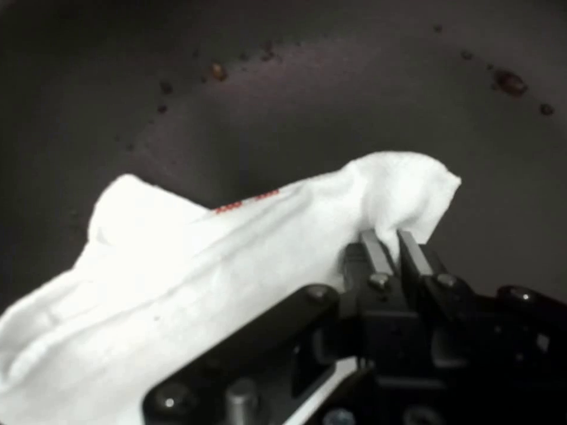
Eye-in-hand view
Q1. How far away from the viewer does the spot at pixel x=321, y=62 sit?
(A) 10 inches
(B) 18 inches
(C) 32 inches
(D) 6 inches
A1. D

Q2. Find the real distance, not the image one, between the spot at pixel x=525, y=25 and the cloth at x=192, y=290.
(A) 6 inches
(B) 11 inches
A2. A

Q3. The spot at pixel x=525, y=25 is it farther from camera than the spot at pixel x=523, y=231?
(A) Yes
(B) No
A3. B

